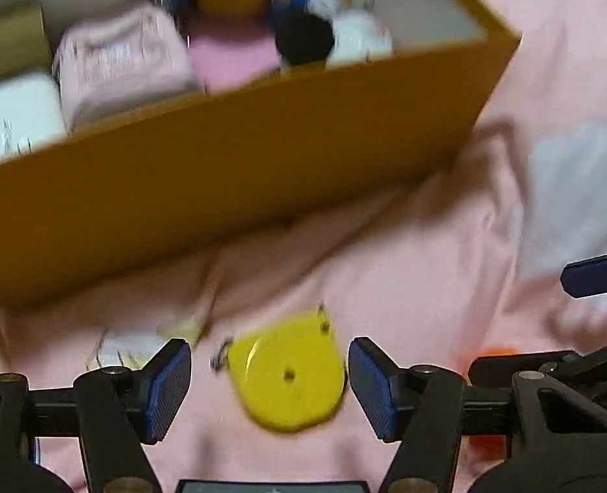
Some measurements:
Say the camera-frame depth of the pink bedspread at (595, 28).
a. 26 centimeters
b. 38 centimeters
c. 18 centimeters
a. 26 centimeters
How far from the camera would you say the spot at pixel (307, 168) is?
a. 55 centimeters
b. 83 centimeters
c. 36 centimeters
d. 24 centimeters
d. 24 centimeters
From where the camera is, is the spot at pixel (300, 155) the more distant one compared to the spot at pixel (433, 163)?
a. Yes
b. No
b. No
